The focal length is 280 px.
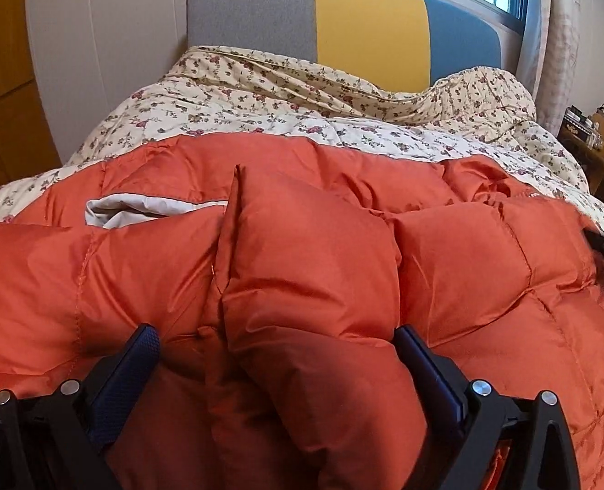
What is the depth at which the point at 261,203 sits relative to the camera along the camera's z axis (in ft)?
0.314

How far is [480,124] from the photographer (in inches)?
30.03

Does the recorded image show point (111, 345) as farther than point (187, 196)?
No

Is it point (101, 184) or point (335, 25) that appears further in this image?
point (335, 25)

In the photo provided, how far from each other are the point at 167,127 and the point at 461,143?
23.10 inches

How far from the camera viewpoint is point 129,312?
0.092m

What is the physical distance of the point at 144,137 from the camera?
36.4 cm

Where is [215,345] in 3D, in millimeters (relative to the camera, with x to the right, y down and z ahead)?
(-29, 34, 89)

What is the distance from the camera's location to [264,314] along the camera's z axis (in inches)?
3.15

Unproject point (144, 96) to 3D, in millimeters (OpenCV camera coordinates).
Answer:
(-332, -328, 480)

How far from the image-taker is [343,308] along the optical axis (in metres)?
0.085

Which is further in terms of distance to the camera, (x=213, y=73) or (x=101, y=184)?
(x=213, y=73)

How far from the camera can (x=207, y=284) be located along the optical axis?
100 millimetres

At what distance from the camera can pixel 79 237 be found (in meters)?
0.098

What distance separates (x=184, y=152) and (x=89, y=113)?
4.517 ft

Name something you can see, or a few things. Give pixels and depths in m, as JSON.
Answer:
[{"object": "headboard", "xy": [368, 22], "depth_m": 0.634}]

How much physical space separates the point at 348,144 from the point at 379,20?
0.597 metres

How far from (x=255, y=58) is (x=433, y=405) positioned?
81.9 cm
